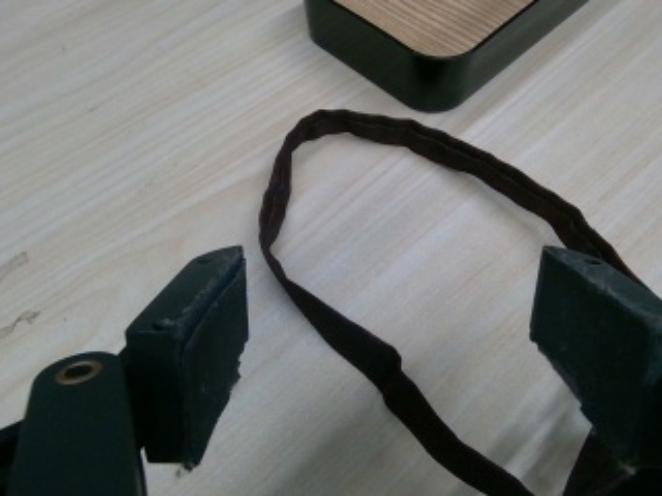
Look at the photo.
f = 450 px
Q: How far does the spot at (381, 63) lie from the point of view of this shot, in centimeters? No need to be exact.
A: 20 centimeters
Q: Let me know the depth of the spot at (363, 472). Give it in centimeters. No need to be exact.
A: 14 centimeters
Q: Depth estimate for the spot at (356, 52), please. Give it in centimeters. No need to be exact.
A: 21 centimeters
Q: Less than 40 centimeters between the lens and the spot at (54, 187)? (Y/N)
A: Y
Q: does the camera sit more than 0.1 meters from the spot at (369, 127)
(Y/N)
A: Y
